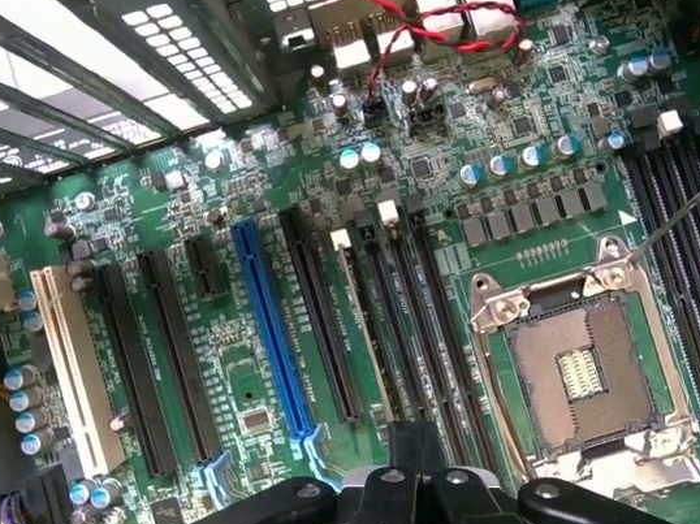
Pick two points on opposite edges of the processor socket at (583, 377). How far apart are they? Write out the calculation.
True span ≈ 8.0 cm
Opposite edges: (489, 405), (673, 352)
Span in pixels = √((673 − 489)² + (405 − 352)²) = 191 px
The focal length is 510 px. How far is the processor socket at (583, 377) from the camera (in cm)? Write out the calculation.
Distance from the camera = focal length × true span / span in pixels = 510 × 8.0 / 191 = 21.4 cm
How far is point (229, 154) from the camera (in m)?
0.219
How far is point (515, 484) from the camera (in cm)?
21.0
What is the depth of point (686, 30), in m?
0.215
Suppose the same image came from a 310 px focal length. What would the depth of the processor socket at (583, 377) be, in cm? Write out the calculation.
Distance from the camera = focal length × true span / span in pixels = 310 × 8.0 / 191 = 13.0 cm
